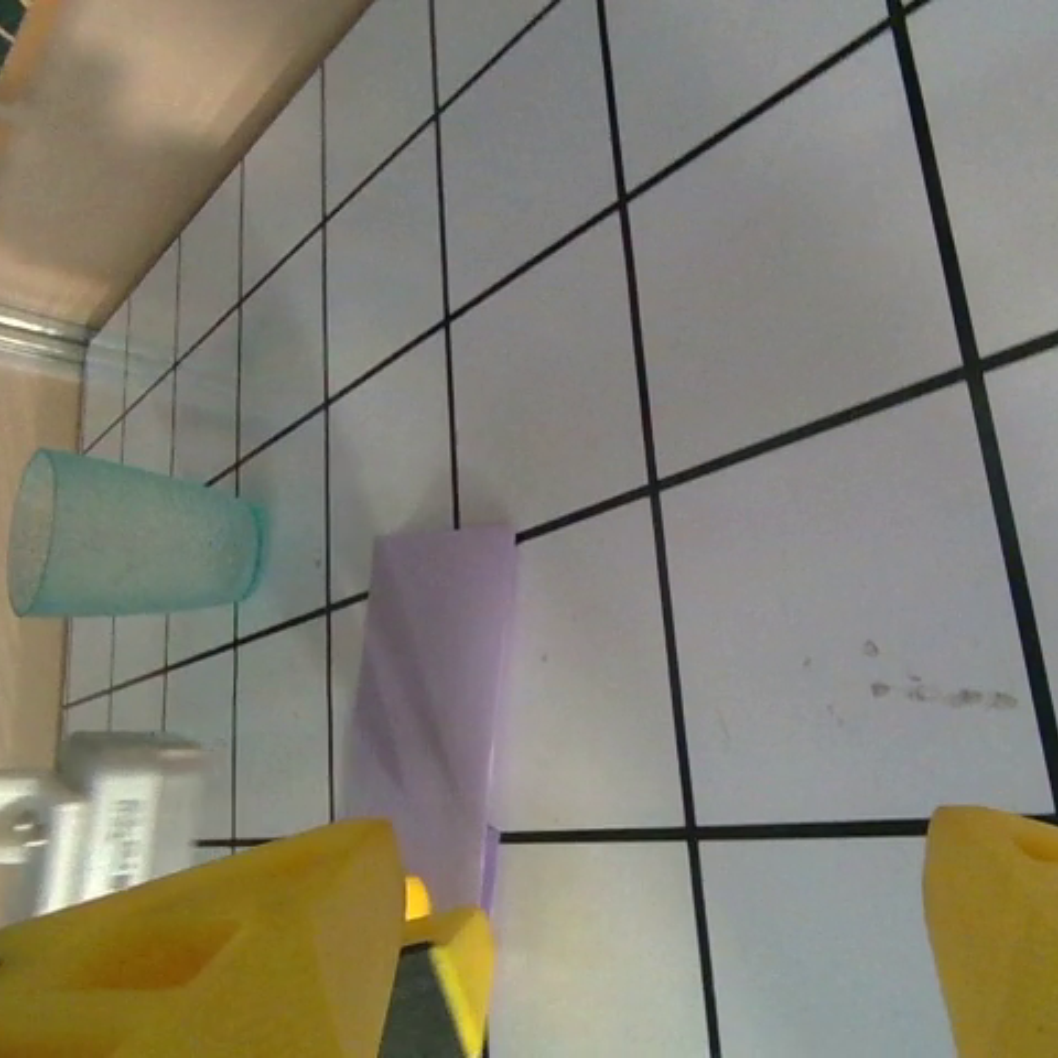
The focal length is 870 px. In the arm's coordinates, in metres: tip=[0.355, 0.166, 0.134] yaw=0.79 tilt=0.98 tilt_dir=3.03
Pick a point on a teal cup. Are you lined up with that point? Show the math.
Teal cup: at (122, 534)
Where the gripper would land, going straight down: (1052, 803)
Gap right in the picture ≈ -0.354 m
Gap up in the picture ≈ 0.110 m
Picture right, in the arm's axes = (cos(yaw), sin(yaw)) = (cos(0.79), sin(0.79)) = (0.704, 0.710)
Picture up, in the arm's axes = (-sin(yaw), cos(yaw)) = (-0.710, 0.704)
Move = gap right × picture right + gap up × picture up = -0.354 × (0.704, 0.710) + 0.110 × (-0.710, 0.704) = (-0.327, -0.174) m
Target = tip + move = (0.355, 0.166) + (-0.327, -0.174) = (0.028, -0.008) m
Distance to move = √((-0.327)² + (-0.174)²) = 0.370 m
Lined up (within 0.02 m)? 0.370 ≥ 0.02, so no
